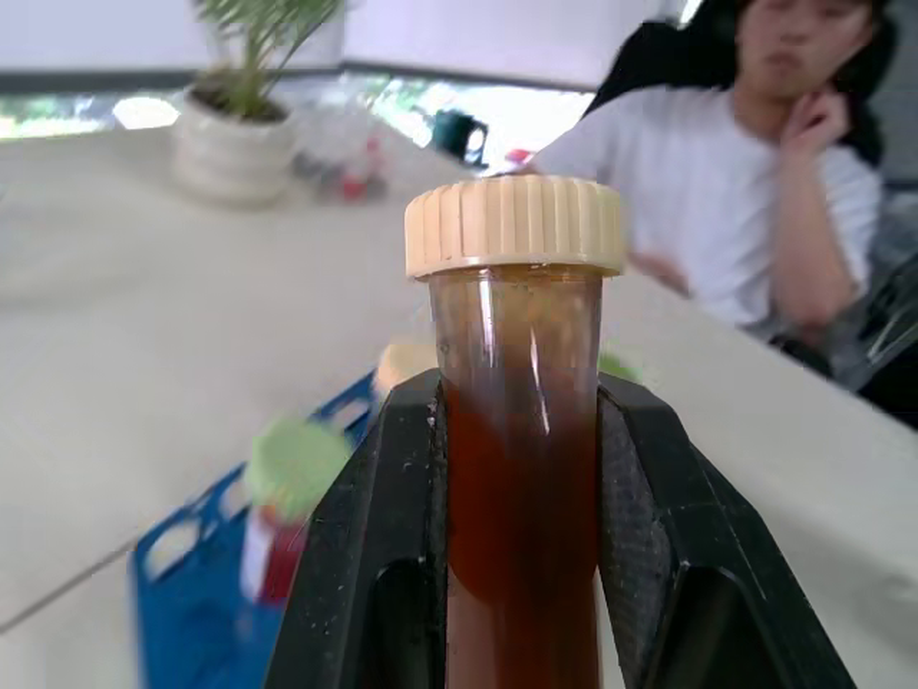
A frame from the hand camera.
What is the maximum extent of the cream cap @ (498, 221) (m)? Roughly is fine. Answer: 0.03 m
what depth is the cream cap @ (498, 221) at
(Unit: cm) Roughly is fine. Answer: 8 cm
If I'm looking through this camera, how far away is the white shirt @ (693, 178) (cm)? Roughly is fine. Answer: 90 cm
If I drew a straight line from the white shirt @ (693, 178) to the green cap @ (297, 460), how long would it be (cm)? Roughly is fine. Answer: 89 cm
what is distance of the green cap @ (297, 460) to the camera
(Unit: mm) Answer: 189 mm
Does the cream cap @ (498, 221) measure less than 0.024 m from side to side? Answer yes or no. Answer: Yes
